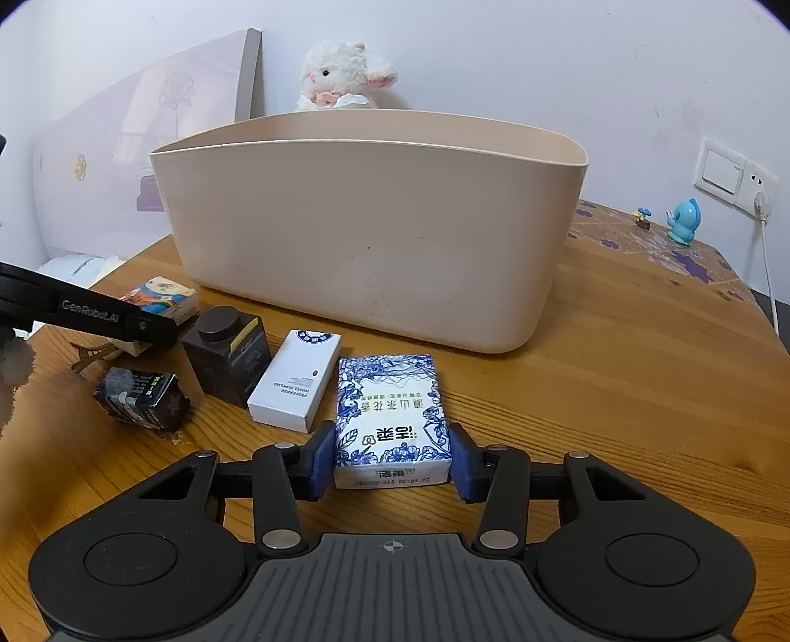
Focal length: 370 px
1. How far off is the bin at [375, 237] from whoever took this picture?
17.5cm
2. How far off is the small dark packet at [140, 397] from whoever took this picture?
15.5cm
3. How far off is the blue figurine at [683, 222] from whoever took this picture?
39.9cm
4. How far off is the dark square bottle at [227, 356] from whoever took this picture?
16.3cm
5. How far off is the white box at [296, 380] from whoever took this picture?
18.1cm
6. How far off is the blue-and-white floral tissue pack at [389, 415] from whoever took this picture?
14.1cm
